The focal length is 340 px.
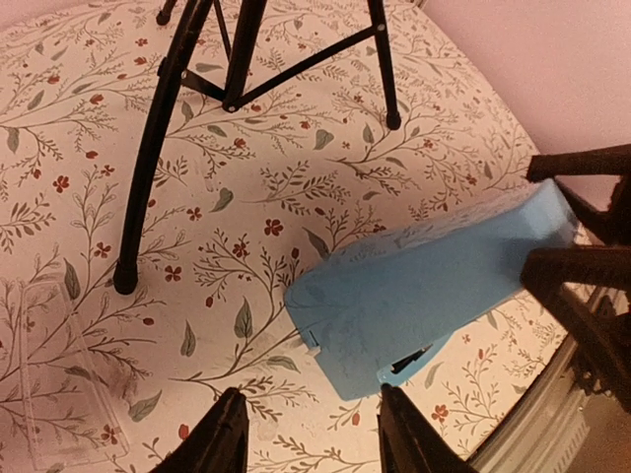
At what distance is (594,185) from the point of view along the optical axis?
46.8 cm

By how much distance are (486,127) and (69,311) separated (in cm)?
59.0

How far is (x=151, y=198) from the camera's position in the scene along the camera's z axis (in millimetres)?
262

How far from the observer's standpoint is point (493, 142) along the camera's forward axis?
469 mm

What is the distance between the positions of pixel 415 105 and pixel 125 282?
0.413 meters

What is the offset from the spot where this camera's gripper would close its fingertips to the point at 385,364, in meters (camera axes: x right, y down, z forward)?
(0.042, 0.025, 0.088)

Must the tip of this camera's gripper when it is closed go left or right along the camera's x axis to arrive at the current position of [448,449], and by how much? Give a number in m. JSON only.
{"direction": "right", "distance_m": 0.030}

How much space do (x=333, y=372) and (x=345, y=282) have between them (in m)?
0.088

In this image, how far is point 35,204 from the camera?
0.222 metres

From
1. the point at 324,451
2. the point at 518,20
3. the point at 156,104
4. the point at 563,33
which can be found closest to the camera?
the point at 156,104

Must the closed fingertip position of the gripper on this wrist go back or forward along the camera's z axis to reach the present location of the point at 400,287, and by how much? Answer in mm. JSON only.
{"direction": "forward", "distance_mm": 64}

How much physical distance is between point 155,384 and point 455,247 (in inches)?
8.39

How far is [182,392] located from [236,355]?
0.162 feet

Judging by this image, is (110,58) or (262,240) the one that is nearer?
(262,240)

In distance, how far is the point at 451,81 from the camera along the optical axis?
1.663ft

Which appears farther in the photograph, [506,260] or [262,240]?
[262,240]

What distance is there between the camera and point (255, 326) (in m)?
0.248

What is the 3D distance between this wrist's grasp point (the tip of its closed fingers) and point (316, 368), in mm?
164

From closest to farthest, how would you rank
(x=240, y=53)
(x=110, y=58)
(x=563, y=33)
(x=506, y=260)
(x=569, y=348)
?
(x=506, y=260) → (x=240, y=53) → (x=110, y=58) → (x=569, y=348) → (x=563, y=33)

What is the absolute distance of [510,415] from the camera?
0.922 ft

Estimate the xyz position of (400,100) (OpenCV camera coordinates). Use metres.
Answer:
(0.121, -0.182, 0.427)

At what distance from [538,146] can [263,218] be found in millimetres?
591

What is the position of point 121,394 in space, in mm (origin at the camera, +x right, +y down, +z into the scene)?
(-135, 115, 193)

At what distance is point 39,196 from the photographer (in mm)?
226

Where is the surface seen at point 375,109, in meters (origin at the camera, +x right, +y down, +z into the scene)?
(0.079, -0.154, 0.399)

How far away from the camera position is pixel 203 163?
0.291 metres

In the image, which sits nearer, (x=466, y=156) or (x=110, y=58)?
(x=110, y=58)
